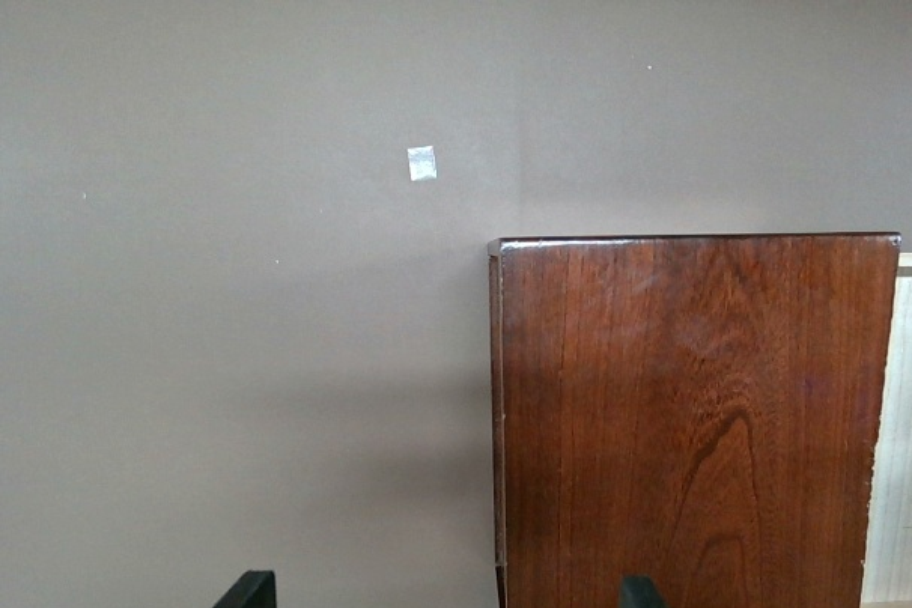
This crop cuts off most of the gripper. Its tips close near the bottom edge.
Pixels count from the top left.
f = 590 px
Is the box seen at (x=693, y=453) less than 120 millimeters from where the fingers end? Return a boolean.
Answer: False
